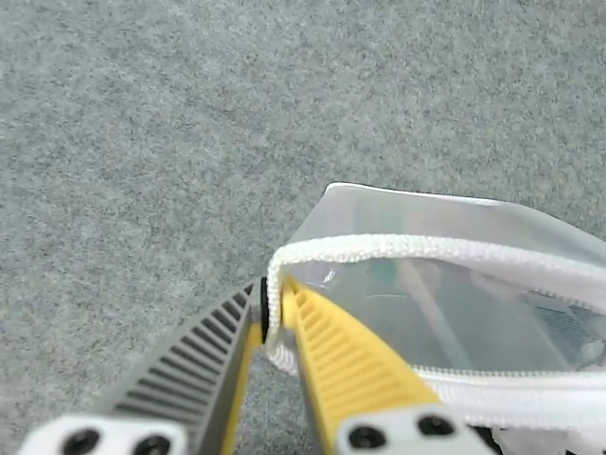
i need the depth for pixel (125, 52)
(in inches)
11.7 in
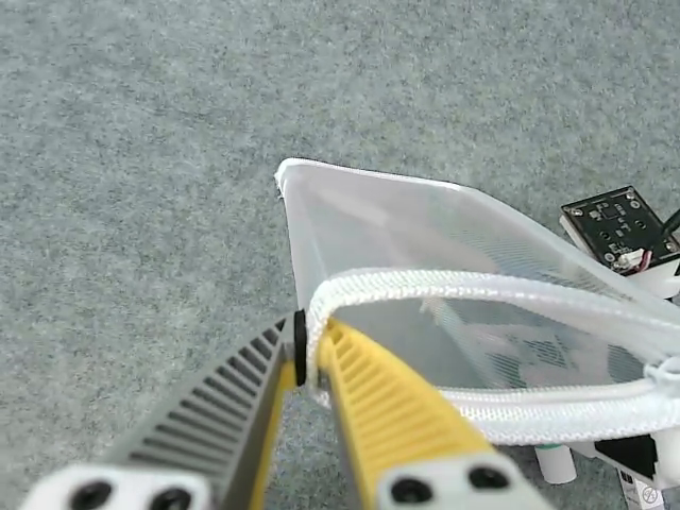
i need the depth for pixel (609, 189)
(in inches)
13.5 in
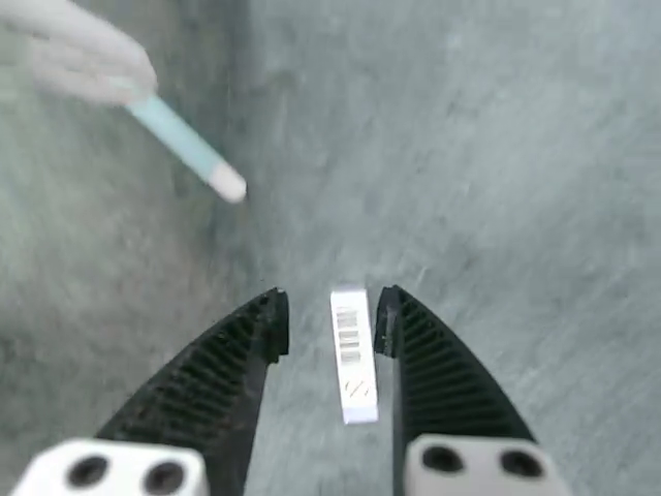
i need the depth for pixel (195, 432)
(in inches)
3.3 in
